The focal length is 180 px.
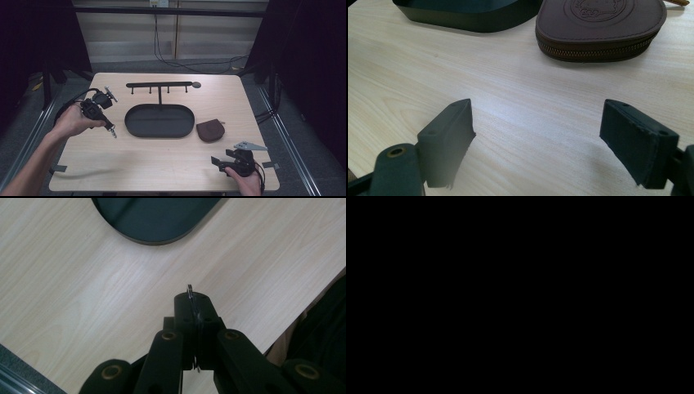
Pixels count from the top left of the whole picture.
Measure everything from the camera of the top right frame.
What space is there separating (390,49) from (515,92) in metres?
0.229

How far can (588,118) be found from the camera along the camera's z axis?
0.461 feet

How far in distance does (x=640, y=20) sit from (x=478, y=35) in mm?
176

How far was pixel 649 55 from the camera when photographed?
15.5 cm

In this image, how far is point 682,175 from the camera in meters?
0.059

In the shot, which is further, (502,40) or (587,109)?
(502,40)

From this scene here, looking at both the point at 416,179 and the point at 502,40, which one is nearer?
the point at 416,179

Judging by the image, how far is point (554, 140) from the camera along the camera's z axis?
5.46 inches

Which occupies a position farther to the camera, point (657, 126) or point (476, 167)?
point (476, 167)

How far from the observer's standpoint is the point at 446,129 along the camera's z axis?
6.9cm

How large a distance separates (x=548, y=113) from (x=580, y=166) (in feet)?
0.157

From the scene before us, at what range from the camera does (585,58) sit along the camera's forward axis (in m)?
0.161

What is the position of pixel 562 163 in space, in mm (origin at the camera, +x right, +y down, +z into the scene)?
(30, 48, 129)

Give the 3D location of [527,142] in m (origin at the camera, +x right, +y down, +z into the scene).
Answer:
(0.005, 0.036, 0.143)

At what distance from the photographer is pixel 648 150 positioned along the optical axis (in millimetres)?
65

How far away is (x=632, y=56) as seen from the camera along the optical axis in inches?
6.11

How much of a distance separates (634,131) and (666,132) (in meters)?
0.010
